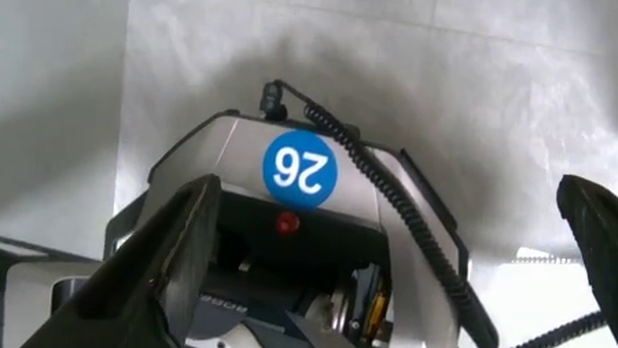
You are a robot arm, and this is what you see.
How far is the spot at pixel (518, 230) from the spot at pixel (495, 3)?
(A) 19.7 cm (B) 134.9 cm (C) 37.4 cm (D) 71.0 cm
(C) 37.4 cm
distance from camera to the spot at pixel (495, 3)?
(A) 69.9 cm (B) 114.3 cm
(A) 69.9 cm
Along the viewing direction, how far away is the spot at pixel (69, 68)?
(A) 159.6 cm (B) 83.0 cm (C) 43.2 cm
(B) 83.0 cm
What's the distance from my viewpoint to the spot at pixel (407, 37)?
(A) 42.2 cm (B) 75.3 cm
(B) 75.3 cm
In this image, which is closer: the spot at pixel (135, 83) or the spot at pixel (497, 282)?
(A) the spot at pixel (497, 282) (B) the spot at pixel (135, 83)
(A) the spot at pixel (497, 282)
